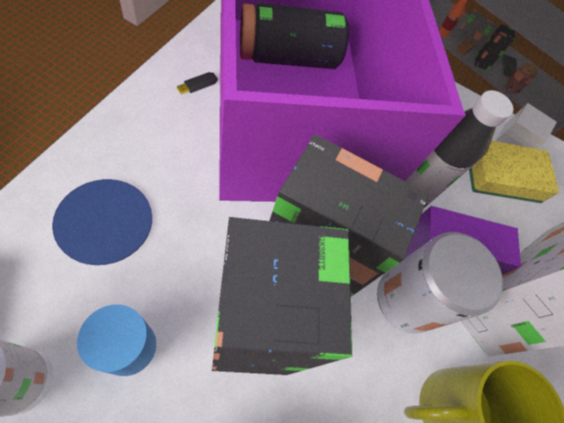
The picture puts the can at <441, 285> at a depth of 325 mm.
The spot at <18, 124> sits 1374 mm from the camera.
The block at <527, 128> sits 514 mm from the camera.
